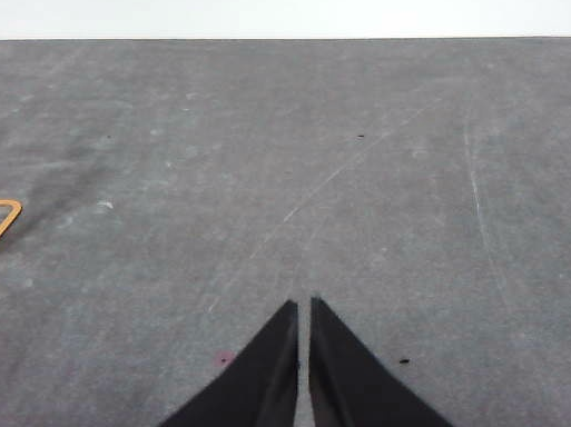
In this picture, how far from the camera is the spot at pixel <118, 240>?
13.0 inches

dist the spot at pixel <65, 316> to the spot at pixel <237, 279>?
3.7 inches

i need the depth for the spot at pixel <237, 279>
11.8 inches

